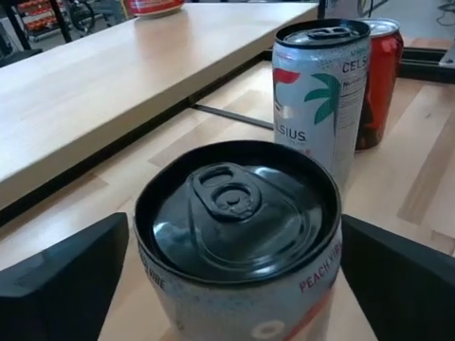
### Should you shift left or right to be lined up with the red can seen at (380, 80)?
Right

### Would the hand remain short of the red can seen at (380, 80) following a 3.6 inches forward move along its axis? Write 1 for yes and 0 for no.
1

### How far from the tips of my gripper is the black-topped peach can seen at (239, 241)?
~0.037 metres

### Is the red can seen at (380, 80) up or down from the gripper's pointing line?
Up

